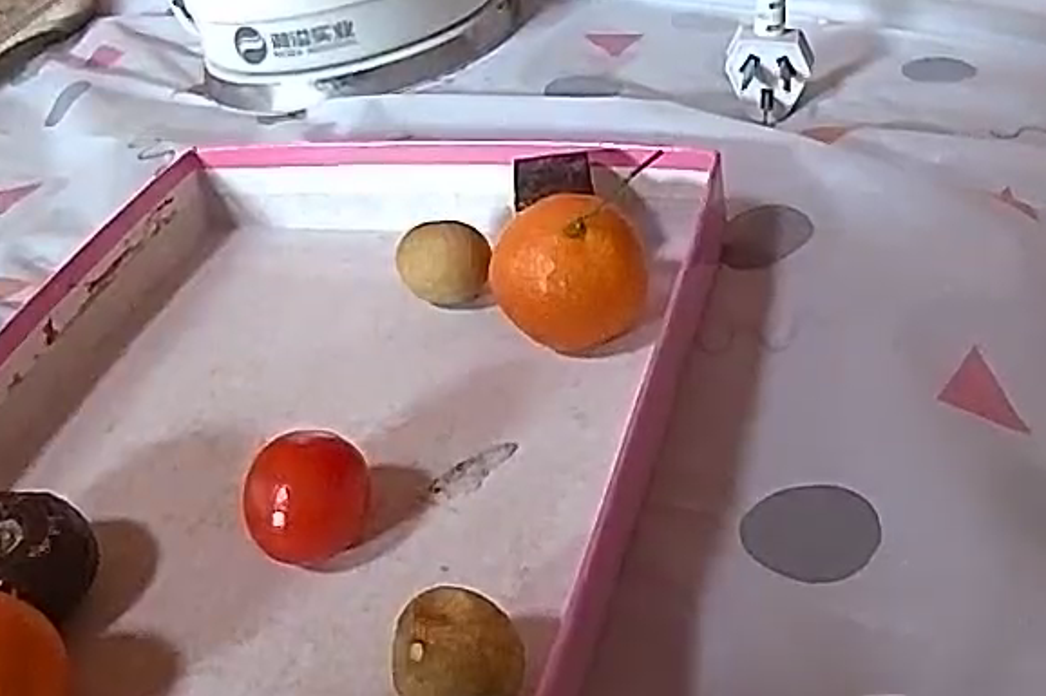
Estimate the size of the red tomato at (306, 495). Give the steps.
Real size ≈ 3.0 cm
Endpoints: (306, 431), (306, 568)
Apparent size = 568 − 431 = 137 px
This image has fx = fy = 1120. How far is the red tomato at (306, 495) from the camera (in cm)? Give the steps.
Distance = focal length × real size ÷ apparent size = 1120 × 3.0 ÷ 137 = 24.5 cm
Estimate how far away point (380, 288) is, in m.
0.319
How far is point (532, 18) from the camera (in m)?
0.488
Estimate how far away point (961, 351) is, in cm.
28.5
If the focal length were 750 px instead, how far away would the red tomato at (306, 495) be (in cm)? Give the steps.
Distance = focal length × real size ÷ apparent size = 750 × 3.0 ÷ 137 = 16.4 cm
